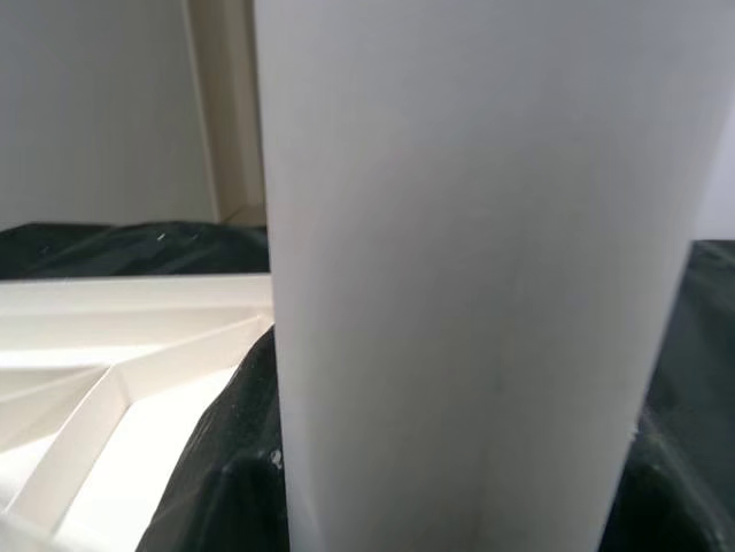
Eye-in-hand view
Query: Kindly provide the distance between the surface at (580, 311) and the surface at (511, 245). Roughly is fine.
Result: Just about 1 centimetre.
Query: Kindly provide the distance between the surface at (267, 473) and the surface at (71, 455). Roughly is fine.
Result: Just about 21 centimetres.
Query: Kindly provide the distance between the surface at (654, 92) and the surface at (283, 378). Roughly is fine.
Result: Just about 5 centimetres.
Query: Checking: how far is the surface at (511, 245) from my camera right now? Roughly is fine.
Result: Around 5 centimetres.
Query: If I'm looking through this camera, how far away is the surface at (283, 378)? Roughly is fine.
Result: 6 centimetres or so.
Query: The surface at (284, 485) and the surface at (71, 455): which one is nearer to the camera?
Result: Looks like the surface at (284, 485).
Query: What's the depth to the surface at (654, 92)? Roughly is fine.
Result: Somewhere near 4 centimetres.
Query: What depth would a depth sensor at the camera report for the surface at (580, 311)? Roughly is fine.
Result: It's 5 centimetres away.
